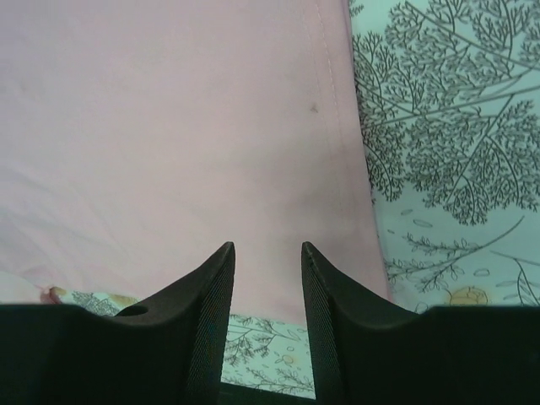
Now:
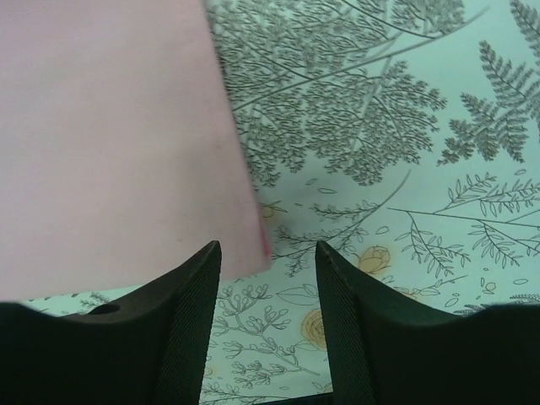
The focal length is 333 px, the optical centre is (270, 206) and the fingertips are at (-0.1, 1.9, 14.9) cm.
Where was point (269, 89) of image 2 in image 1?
[373, 121]
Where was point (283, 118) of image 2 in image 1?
[384, 149]
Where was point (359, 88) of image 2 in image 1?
[470, 126]
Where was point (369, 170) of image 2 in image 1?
[473, 210]
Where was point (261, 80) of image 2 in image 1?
[365, 113]
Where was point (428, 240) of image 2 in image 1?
[538, 294]
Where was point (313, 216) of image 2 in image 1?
[405, 245]
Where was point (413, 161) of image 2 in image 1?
[528, 207]
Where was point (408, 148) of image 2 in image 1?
[524, 193]
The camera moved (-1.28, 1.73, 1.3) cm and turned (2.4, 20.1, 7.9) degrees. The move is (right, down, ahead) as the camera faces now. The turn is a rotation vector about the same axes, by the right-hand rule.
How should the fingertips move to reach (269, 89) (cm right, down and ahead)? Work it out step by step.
In image 1: (373, 121)
Lens distortion: small
Without the rotation = (373, 121) rotated by (-2.4, -20.1, -7.9) degrees = (242, 134)
Disparity in y = 134 - 89 = 45 px
Pixels from centre = 134 - 206 = -72 px
Depth = (focal length * move down - pixels from centre * move ahead) / disparity = (333 * 1.73 - (-72) * 1.3) / 45 = (576.09 - (-93.6)) / 45 = 669.69 / 45 = 14.9 cm
Right of the camera = (x - centre x) * depth / focal length = (269 - 270) * 14.9 / 333 = 0.0 cm
Down from the camera = (y - centre y) * depth / focal length = (89 - 206) * 14.9 / 333 = -5.2 cm
Offset = (right, down, depth) - fingertips = (0.0, -5.2, 14.9) - (-0.1, 1.9, 14.9) = (0.1, -7.1, 0.0) cm
Would closing now pinch that exact spot? no
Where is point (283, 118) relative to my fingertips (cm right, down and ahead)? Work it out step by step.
In image 1: (384, 149)
Lens distortion: small
Without the rotation = (384, 149) rotated by (-2.4, -20.1, -7.9) degrees = (256, 159)
Disparity in y = 159 - 118 = 41 px
Pixels from centre = 159 - 206 = -47 px
Depth = (focal length * move down - pixels from centre * move ahead) / disparity = (333 * 1.73 - (-47) * 1.3) / 41 = (576.09 - (-61.1)) / 41 = 637.19 / 41 = 15.5 cm
Right of the camera = (x - centre x) * depth / focal length = (283 - 270) * 15.5 / 333 = 0.6 cm
Down from the camera = (y - centre y) * depth / focal length = (118 - 206) * 15.5 / 333 = -4.1 cm
Offset = (right, down, depth) - fingertips = (0.6, -4.1, 15.5) - (-0.1, 1.9, 14.9) = (0.7, -6.0, 0.6) cm
Would closing now pinch that exact spot? no
